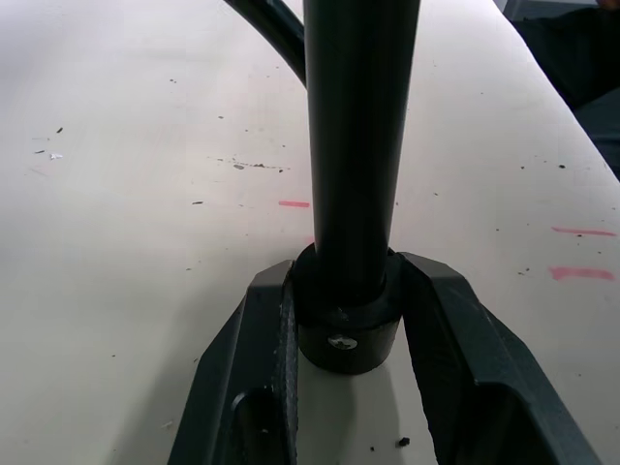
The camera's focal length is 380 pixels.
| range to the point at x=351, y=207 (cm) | 6.9 |
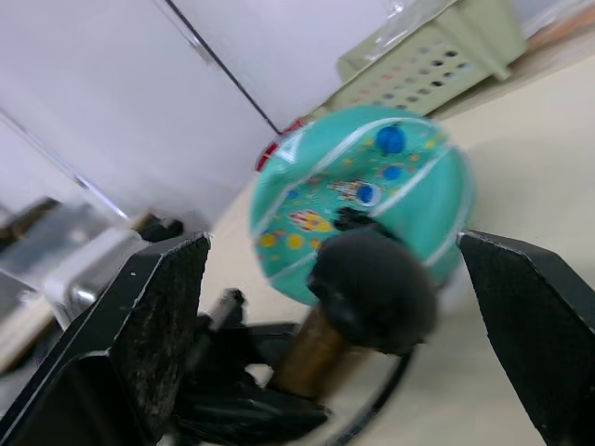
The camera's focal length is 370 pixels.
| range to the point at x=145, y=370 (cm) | 6.5 |
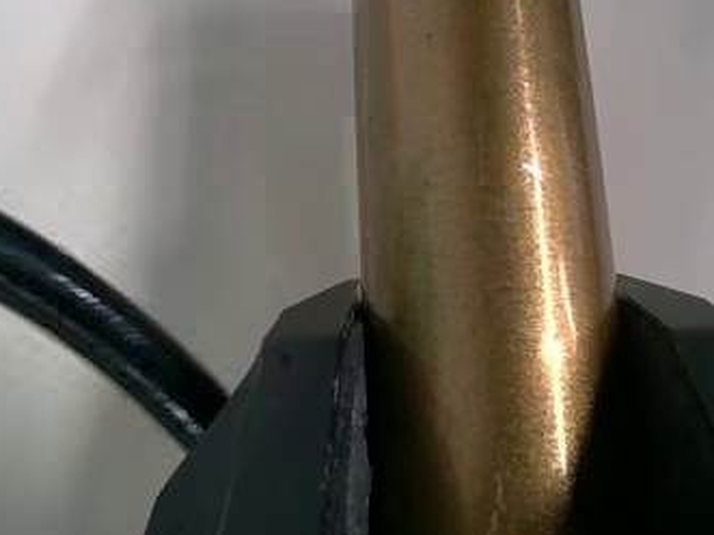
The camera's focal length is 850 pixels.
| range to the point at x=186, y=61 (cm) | 13.3 |
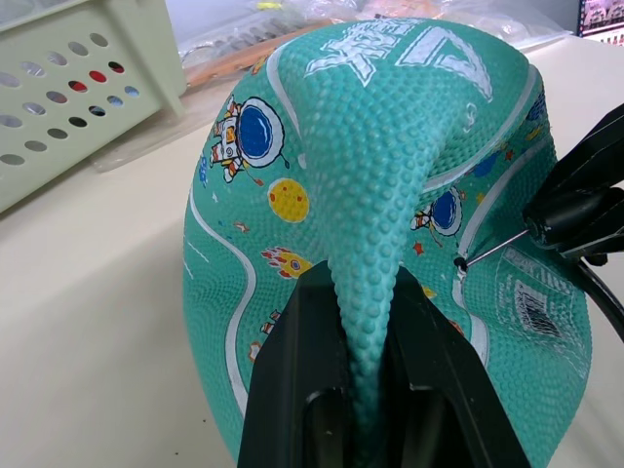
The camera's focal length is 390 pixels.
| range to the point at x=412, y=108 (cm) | 7.3 |
